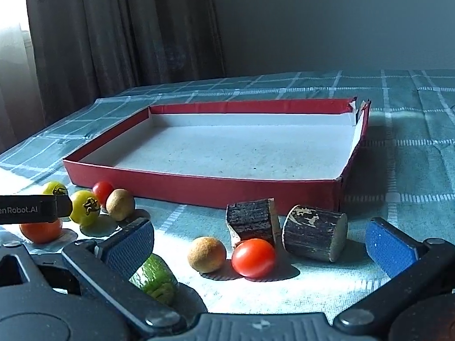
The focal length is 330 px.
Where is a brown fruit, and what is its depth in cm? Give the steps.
Position in the image: (206, 253)
Edge pixels: (187, 255), (226, 255)
Size in pixels = 226 - 187 = 39 px
Actual size ~ 2.6 cm
Distance = focal length * actual size / size in pixels = 330 * 2.6 / 39 = 22.0 cm
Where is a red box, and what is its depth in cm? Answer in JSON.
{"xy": [290, 151], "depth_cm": 36.4}
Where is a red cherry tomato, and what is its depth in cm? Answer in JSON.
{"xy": [42, 233], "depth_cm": 24.2}
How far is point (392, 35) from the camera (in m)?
1.077
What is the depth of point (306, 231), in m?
0.201
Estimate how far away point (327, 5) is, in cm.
116.4
